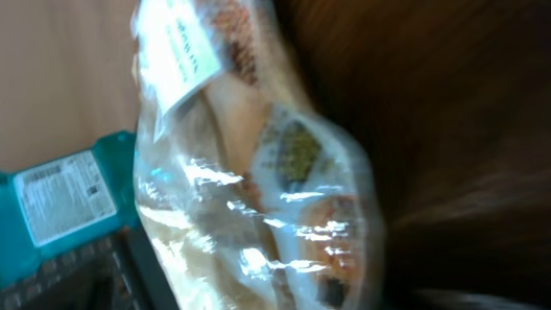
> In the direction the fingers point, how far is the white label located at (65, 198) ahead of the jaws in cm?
around 12.1 cm
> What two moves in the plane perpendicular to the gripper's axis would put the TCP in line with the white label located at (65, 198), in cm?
11.3 cm to the left; 5.7 cm down
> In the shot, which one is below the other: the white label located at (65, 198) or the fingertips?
the fingertips
